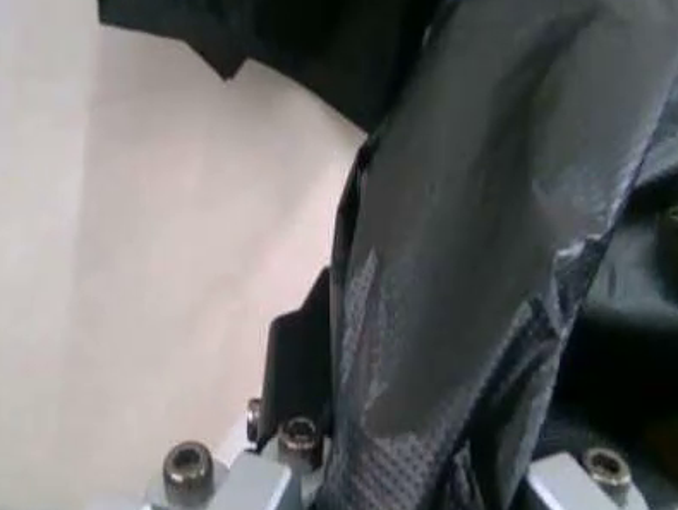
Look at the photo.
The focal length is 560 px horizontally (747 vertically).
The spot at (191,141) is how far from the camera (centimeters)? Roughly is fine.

The spot at (191,141) has a depth from the camera of 39 centimeters.

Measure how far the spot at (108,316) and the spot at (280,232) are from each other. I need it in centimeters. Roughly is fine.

As the crow flies, the spot at (108,316) to the spot at (280,232) is 14 centimeters.

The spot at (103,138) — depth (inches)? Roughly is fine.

Along the camera's viewing axis, the spot at (103,138) is 15 inches out.

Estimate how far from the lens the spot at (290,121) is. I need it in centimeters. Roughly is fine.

The spot at (290,121) has a depth from the camera of 41 centimeters.

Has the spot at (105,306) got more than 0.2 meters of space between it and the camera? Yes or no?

yes

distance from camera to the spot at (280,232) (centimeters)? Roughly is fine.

From the lens, the spot at (280,232) is about 44 centimeters away.

